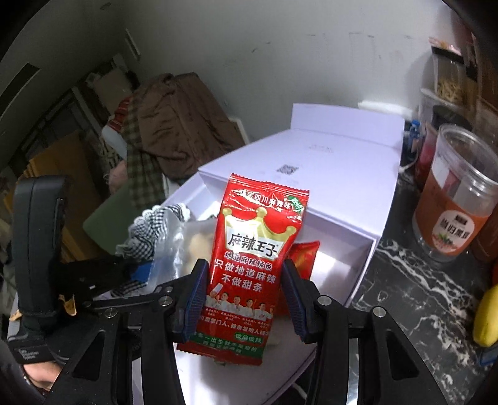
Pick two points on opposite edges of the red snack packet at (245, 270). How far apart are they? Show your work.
Actual span ≈ 4.5 cm
Edges: (210, 260), (279, 280)
Span in the image = √((279 - 210)² + (280 - 260)²) = 72 px
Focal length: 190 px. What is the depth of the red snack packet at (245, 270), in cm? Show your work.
Depth = focal length · actual span / span in the image = 190 · 4.5 / 72 = 11.9 cm
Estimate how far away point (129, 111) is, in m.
0.55
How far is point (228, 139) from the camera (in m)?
0.74
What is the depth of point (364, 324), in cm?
6.1
